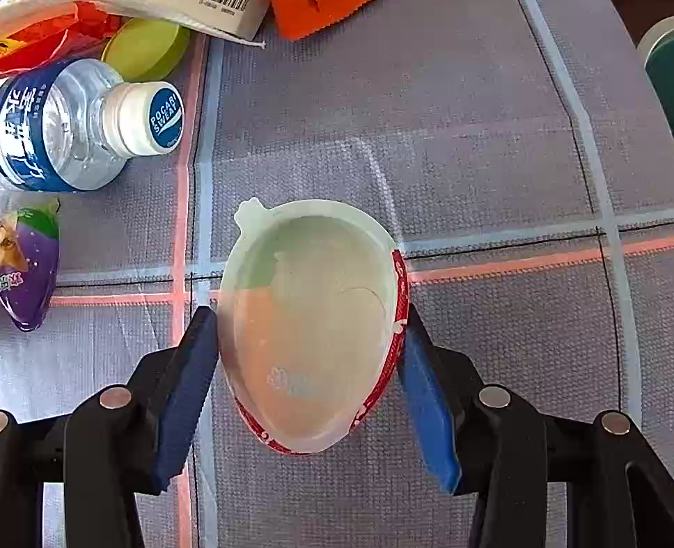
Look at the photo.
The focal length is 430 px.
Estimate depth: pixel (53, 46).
That's 107 millimetres.

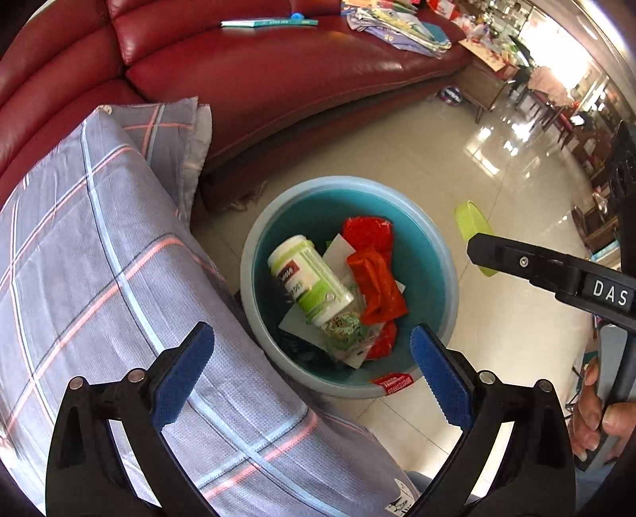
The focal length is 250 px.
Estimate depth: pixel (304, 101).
That's 440 millimetres.

